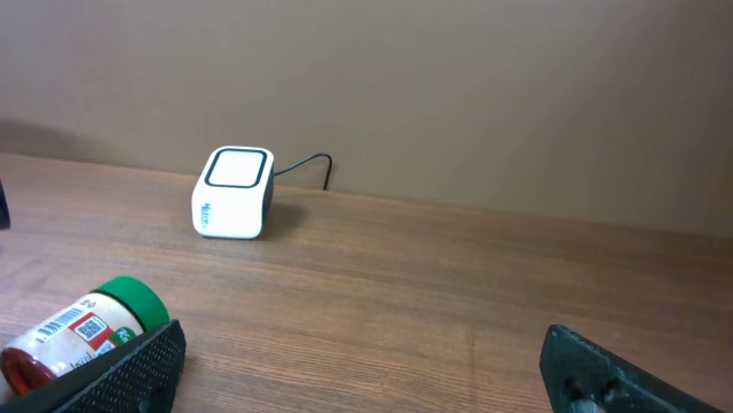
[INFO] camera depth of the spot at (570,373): 8 centimetres.
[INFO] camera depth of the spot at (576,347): 8 centimetres.
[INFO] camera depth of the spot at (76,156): 69 centimetres.
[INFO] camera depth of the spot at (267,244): 48 centimetres.
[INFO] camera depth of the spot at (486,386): 31 centimetres.
